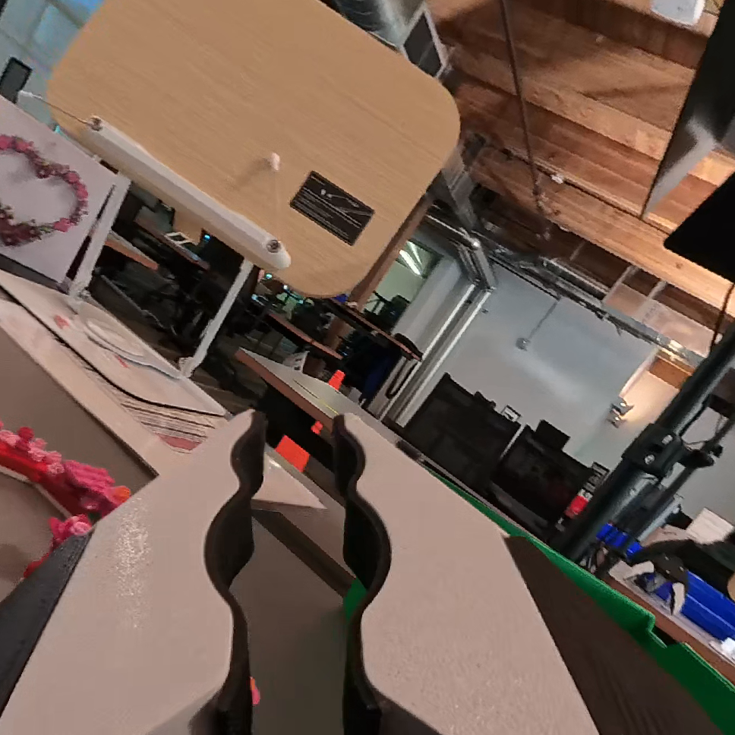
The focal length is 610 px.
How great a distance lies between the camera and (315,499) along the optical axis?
54.9cm

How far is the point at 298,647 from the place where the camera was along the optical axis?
0.290 m

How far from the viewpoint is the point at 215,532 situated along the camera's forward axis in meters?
0.092

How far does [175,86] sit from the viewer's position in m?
0.597

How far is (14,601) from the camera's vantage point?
0.244ft

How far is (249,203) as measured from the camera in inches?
22.92
